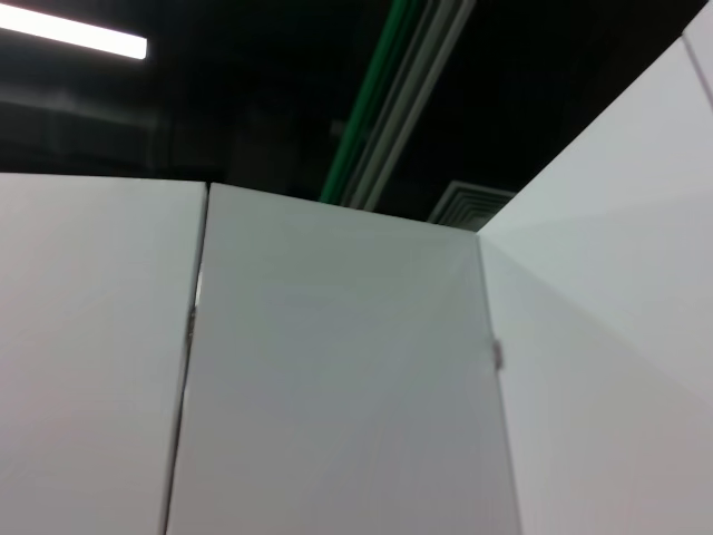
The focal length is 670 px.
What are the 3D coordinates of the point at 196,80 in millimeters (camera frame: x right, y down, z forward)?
(-695, -791, 2822)

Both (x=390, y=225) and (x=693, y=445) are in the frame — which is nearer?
(x=693, y=445)

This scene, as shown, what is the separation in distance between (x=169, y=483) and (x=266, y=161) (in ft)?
8.340

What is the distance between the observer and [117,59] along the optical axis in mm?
2730

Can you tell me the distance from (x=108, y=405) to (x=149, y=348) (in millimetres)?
78

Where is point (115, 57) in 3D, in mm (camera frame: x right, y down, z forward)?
(-987, -849, 2705)

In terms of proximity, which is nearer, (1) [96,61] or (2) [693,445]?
(2) [693,445]

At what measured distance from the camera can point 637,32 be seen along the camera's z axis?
7.808 ft

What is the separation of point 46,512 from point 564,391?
560 millimetres

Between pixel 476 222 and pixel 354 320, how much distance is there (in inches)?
101.38

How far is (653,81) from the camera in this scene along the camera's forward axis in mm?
770

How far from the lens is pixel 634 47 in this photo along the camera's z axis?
2.416m

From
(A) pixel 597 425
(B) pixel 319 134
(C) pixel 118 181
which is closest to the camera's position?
(A) pixel 597 425

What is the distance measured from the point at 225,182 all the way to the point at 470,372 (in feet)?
8.329

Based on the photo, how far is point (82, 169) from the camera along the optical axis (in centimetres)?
312.5

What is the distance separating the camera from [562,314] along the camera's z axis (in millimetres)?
815

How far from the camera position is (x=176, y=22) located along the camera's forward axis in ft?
8.670

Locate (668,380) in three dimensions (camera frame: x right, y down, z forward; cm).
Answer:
(29.1, 10.5, 64.8)

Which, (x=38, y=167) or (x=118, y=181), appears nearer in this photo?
(x=118, y=181)

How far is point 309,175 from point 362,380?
2442 millimetres

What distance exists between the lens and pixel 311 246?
3.031ft

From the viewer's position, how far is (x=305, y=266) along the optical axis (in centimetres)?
90.3

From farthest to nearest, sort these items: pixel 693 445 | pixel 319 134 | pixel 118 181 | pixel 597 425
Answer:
pixel 319 134, pixel 118 181, pixel 597 425, pixel 693 445
